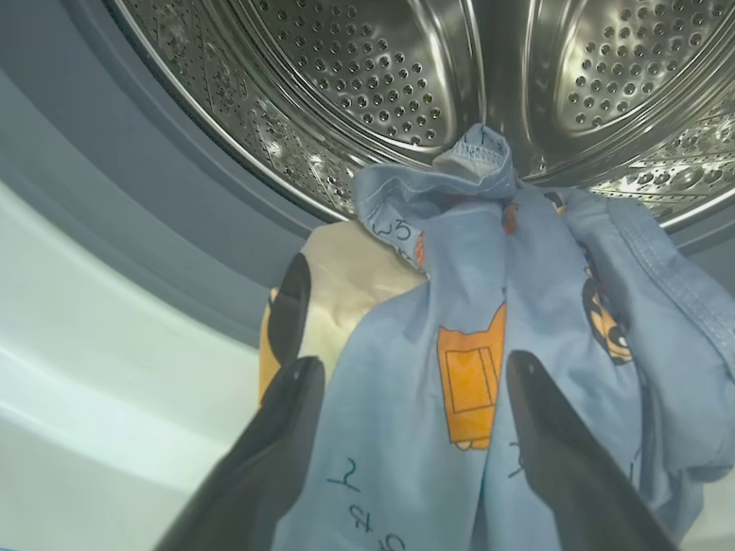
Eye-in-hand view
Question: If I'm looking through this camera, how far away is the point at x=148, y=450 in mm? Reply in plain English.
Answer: 175 mm.

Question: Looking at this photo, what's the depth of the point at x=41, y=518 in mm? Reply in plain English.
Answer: Somewhere near 200 mm.

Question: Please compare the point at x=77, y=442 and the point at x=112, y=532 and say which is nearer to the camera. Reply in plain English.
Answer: The point at x=77, y=442, I think.

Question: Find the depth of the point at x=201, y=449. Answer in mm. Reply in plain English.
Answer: I'd estimate 176 mm.

